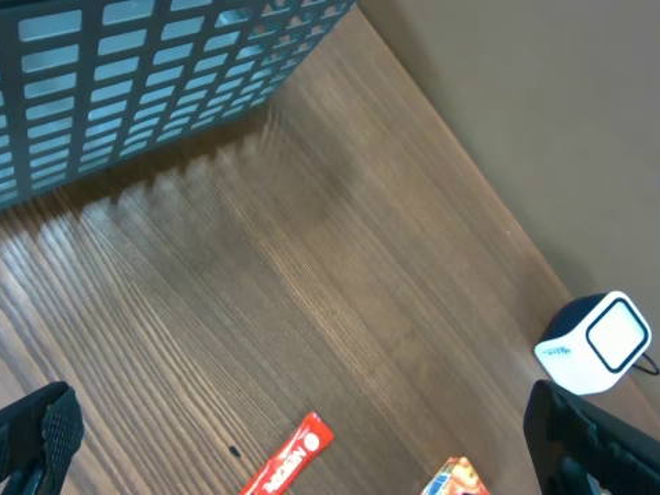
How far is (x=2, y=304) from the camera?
13.07 inches

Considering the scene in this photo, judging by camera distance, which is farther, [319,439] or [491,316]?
[491,316]

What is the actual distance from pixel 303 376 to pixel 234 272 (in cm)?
12.2

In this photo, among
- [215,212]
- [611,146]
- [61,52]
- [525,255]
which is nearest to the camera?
[61,52]

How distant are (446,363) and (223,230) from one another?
0.302 m

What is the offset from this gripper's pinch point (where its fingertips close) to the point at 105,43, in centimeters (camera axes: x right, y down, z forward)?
(-10.2, -13.3, 11.4)

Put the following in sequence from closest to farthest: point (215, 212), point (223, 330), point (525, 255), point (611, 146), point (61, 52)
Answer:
point (61, 52) < point (223, 330) < point (215, 212) < point (611, 146) < point (525, 255)

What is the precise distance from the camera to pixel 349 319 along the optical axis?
19.15 inches

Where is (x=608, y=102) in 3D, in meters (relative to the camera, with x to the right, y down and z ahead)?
(0.334, -0.175, 0.553)

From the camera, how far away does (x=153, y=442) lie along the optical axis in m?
0.356

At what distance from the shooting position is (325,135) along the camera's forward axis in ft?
1.809

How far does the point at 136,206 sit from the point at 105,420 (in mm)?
188

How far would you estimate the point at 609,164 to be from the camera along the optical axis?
585mm

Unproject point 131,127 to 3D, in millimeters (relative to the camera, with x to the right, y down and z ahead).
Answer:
(-150, -91, 327)

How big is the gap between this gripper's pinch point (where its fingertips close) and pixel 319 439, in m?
0.359

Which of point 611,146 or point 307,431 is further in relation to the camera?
point 611,146

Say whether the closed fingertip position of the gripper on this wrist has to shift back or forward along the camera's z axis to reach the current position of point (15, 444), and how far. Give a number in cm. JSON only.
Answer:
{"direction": "back", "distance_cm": 2.3}

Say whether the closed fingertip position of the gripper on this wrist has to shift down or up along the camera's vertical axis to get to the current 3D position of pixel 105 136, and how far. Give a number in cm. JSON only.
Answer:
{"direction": "up", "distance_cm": 11.5}

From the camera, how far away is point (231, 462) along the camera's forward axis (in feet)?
1.250

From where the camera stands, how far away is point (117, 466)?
0.338m

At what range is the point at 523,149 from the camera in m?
0.644

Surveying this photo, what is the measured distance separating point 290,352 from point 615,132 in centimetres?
47.5

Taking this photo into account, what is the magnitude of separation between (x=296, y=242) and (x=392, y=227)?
138 mm

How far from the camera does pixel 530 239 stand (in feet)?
2.263

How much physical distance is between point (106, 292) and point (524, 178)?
0.573m

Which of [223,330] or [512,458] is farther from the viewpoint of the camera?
[512,458]

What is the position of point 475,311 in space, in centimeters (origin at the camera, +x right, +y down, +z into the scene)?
(18.5, 8.2, 58.4)
